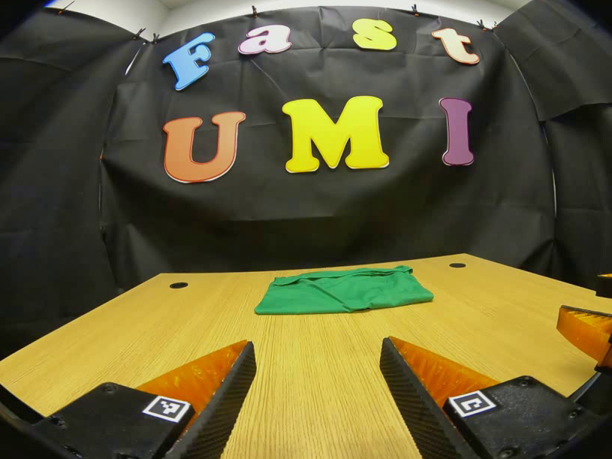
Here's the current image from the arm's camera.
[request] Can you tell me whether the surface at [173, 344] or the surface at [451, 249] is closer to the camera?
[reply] surface at [173, 344]
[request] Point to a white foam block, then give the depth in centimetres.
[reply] White foam block not visible.
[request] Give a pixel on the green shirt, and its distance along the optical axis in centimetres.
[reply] [345, 292], 44.3 cm
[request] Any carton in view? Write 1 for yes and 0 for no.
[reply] 0
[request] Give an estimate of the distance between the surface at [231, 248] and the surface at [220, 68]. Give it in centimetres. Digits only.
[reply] 67.6
